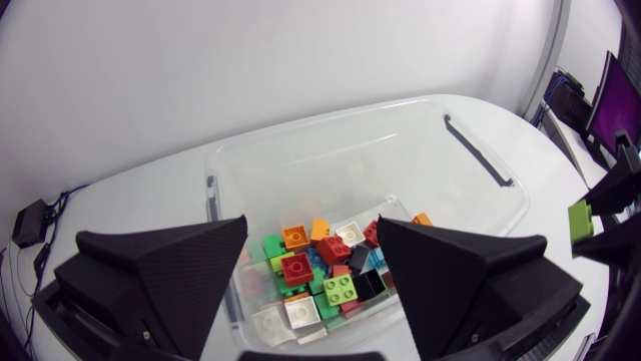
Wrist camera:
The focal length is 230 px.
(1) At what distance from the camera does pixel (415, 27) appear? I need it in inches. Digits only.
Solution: 17.9
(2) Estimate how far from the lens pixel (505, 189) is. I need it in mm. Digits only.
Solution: 176
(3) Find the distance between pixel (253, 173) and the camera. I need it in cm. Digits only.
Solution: 22.5
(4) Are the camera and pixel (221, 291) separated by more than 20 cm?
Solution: no
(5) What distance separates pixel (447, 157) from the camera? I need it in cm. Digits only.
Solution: 25.6
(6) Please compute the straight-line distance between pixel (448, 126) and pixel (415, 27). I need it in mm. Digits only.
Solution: 373
